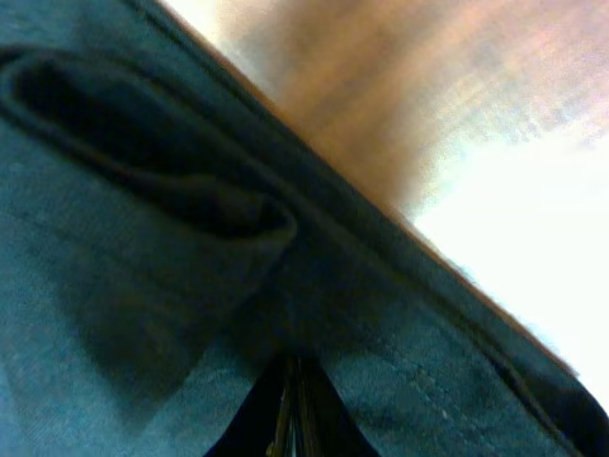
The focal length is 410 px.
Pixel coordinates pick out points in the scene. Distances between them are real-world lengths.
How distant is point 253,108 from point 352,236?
31 millimetres

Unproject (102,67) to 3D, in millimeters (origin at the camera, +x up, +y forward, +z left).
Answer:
(30, 75, 38)

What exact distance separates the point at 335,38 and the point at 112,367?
88mm

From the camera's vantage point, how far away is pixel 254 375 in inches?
3.76

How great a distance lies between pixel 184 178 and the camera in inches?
3.19

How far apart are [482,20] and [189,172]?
56 mm

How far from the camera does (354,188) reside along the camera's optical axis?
0.077m

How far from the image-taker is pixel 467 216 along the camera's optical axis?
7.7cm

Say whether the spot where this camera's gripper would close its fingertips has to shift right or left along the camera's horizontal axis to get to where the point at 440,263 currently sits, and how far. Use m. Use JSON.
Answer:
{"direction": "right", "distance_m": 0.030}

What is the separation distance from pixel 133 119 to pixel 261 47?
0.030m

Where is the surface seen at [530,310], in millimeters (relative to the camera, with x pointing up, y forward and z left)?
(-17, 87, -47)

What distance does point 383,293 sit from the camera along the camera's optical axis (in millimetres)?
86

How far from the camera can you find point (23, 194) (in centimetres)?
8.4

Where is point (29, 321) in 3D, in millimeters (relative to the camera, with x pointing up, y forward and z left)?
(-22, 94, 65)

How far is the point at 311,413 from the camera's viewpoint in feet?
0.215

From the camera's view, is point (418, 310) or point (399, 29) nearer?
point (399, 29)

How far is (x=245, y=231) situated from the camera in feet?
0.273

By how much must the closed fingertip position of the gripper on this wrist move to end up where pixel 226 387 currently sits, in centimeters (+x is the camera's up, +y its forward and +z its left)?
(-0.4, 0.3, 1.6)

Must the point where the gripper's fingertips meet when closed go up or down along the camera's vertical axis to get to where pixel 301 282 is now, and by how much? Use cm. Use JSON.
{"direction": "up", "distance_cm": 2.3}

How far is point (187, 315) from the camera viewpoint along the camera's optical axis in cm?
9.2

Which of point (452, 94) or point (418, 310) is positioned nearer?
point (452, 94)

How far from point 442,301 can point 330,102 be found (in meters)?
0.047

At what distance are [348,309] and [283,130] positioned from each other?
0.039m

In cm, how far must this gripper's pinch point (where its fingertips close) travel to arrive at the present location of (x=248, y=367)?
1.1
